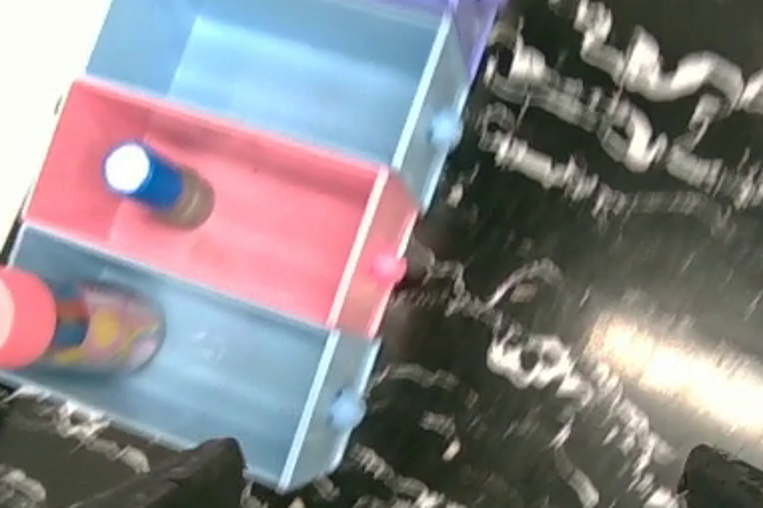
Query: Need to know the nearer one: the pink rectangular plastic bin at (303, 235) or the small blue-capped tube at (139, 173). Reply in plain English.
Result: Looking at the pink rectangular plastic bin at (303, 235) and the small blue-capped tube at (139, 173), the camera sits closer to the small blue-capped tube.
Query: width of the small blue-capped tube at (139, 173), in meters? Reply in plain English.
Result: Measured across, the small blue-capped tube at (139, 173) comes to 0.026 meters.
